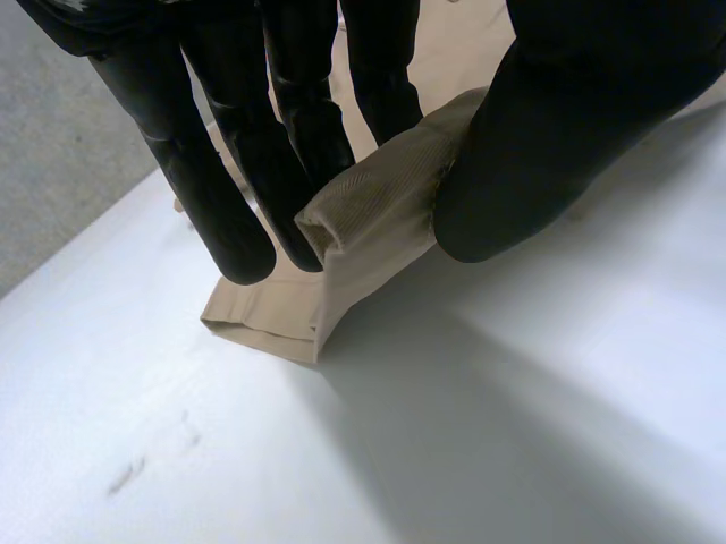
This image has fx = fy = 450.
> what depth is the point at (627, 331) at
6.9 inches.
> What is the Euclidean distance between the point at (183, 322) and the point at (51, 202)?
19.0 inches.
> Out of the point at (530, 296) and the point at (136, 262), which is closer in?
The point at (530, 296).
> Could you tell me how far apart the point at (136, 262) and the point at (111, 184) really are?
11.4 inches.
